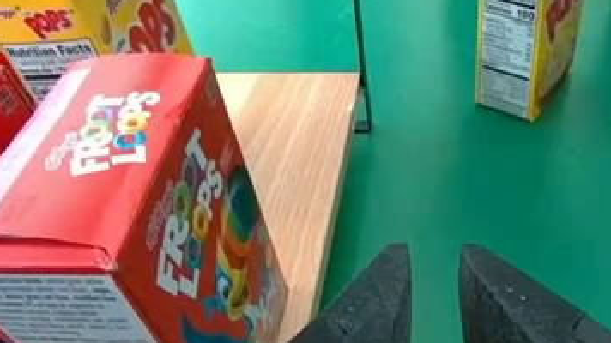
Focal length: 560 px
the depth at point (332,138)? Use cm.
I'd say 31.4cm.
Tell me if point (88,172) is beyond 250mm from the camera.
No
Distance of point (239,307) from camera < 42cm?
Yes
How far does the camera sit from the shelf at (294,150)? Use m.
Around 0.311m.
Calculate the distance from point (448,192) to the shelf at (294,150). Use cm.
It comes to 9.7cm.
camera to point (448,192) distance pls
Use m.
It's roughly 0.328m from the lens.
